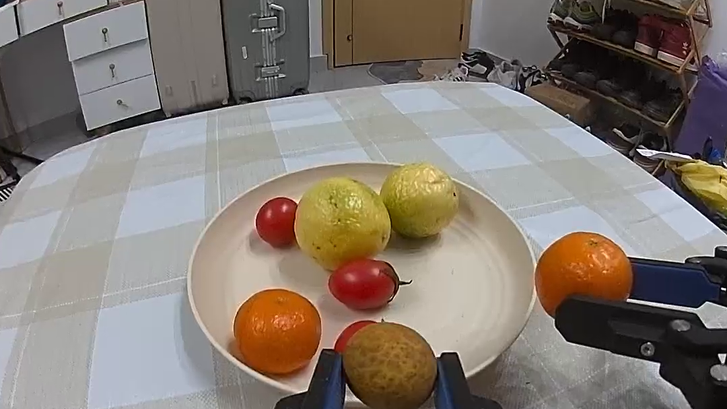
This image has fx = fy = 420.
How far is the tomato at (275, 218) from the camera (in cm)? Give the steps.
Actual size ≈ 3.9 cm
Opposite edges: (274, 246), (277, 197)
Size in pixels = sqrt((277 - 274)^2 + (246 - 197)^2) = 49 px
Depth = focal length * actual size / size in pixels = 420 * 3.9 / 49 = 33.4 cm
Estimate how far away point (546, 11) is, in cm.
231.1
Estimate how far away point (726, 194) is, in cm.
76.6
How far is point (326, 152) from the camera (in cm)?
47.3
